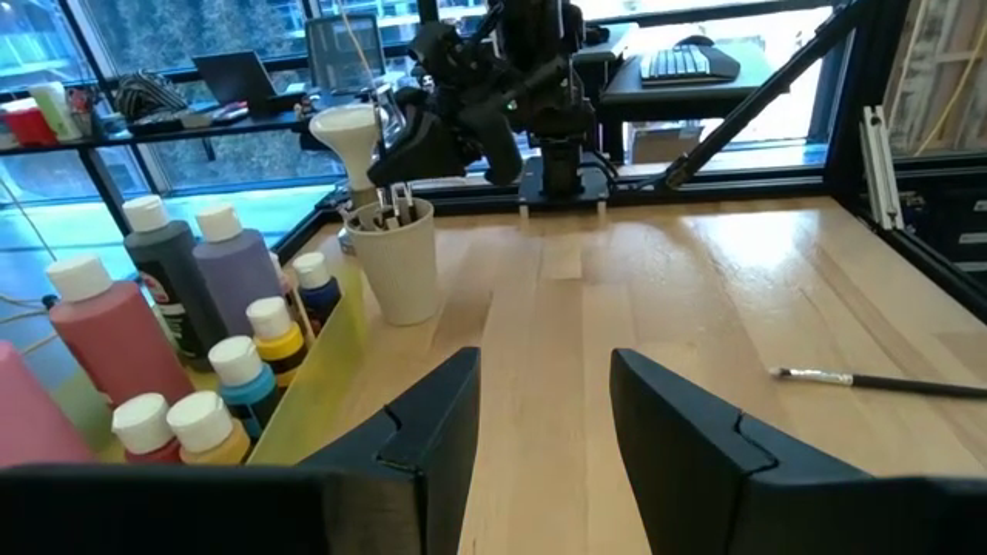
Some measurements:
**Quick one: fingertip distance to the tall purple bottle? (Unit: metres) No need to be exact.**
About 0.33m from the tall purple bottle.

